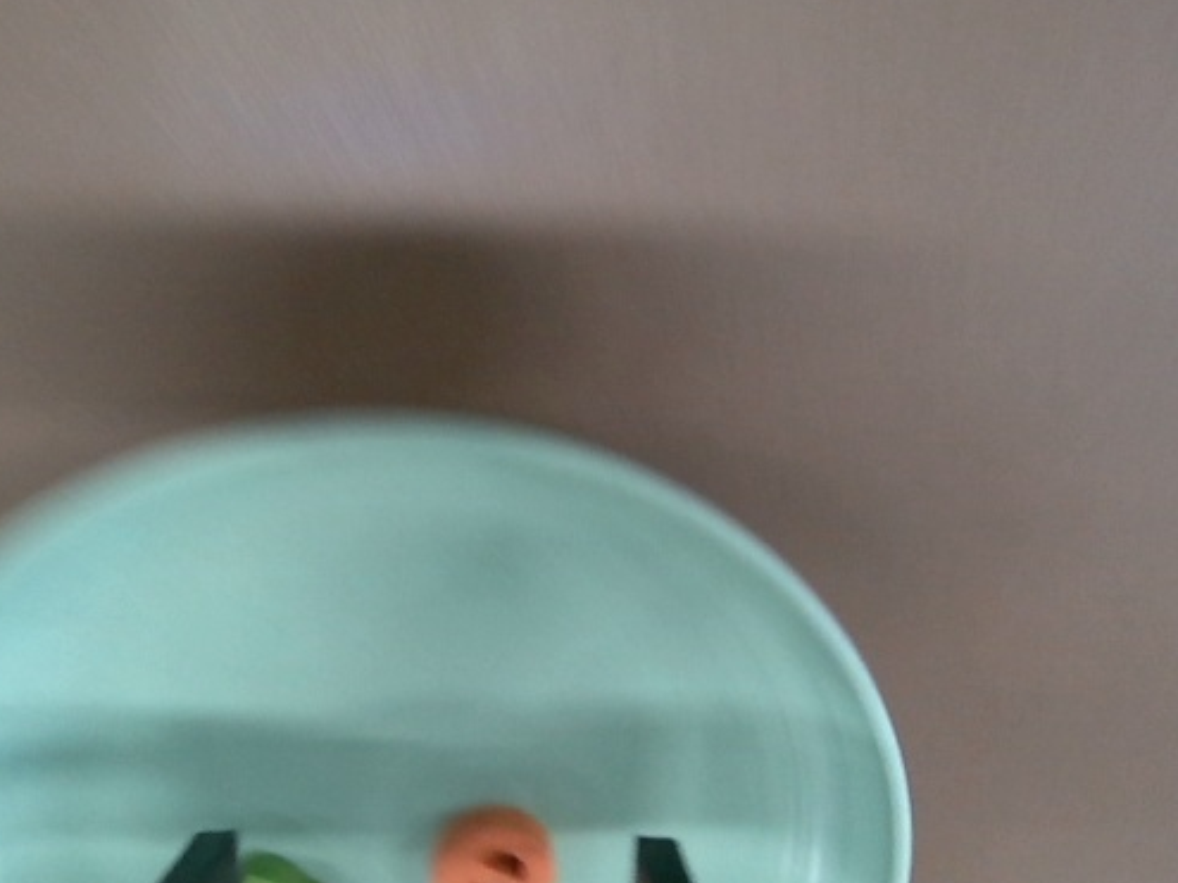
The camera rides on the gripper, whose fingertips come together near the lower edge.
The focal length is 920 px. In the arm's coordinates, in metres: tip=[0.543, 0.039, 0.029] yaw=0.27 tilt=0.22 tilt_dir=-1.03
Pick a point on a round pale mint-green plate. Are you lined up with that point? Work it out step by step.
Round pale mint-green plate: at (320, 634)
Where the gripper would land: (441, 788)
Offset right in the picture ≈ -0.022 m
Offset up in the picture ≈ 0.036 m
Picture right, in the arm's axes = (cos(yaw), sin(yaw)) = (cos(0.27), sin(0.27)) = (0.964, 0.267)
Picture up, in the arm's axes = (-sin(yaw), cos(yaw)) = (-0.267, 0.964)
Move = offset right * picture right + offset up * picture up = -0.022 * (0.964, 0.267) + 0.036 * (-0.267, 0.964) = (-0.031, 0.029) m
New position = tip + move = (0.543, 0.039) + (-0.031, 0.029) = (0.512, 0.068) m
Length of the move = sqrt((-0.031)^2 + 0.029^2) = 0.042 m
Lined up (within 0.02 m)? 0.042 >= 0.02, so no
